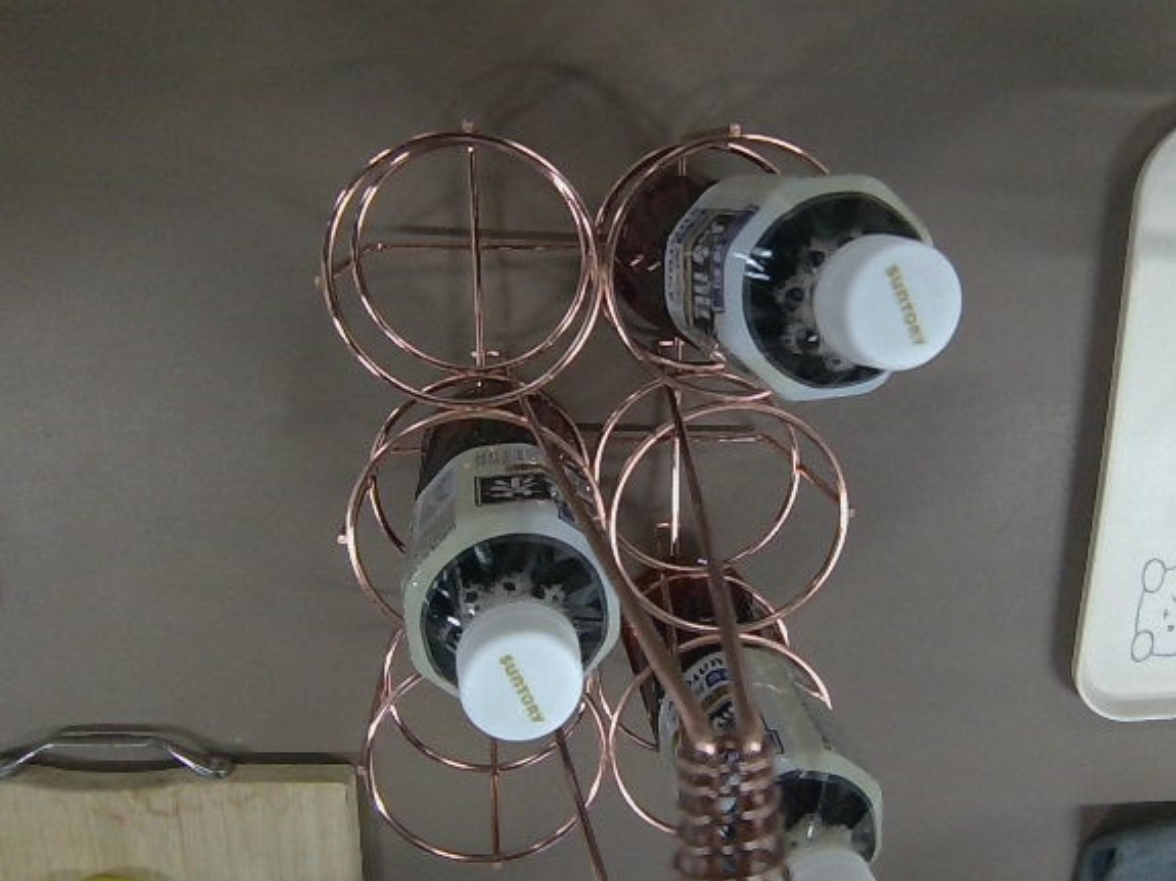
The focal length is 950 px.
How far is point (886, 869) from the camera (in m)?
0.540
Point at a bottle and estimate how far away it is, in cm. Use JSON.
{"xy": [520, 653], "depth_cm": 24.5}
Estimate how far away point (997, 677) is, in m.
0.504
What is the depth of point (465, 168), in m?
0.401
